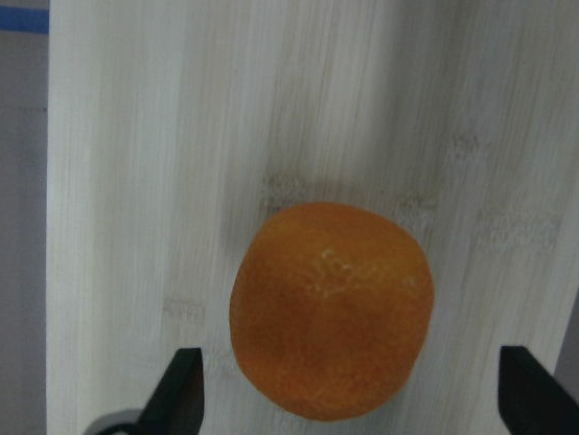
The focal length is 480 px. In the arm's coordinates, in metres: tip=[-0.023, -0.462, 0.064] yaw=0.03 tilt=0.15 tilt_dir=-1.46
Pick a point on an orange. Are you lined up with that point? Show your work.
Orange: at (332, 308)
Going straight down, the gripper lands at: (346, 359)
Error right in the image: about -0.005 m
Error up in the image: about 0.025 m
Image right, in the arm's axes = (cos(yaw), sin(yaw)) = (cos(0.03), sin(0.03)) = (1.000, 0.030)
Image up, in the arm's axes = (-sin(yaw), cos(yaw)) = (-0.030, 1.000)
Move = error right * image right + error up * image up = -0.005 * (1.000, 0.030) + 0.025 * (-0.030, 1.000) = (-0.006, 0.025) m
Goal = tip + move = (-0.023, -0.462) + (-0.006, 0.025) = (-0.029, -0.437) m
Distance to move = sqrt((-0.006)^2 + 0.025^2) = 0.026 m
Lined up (within 0.02 m)? 0.026 >= 0.02, so no
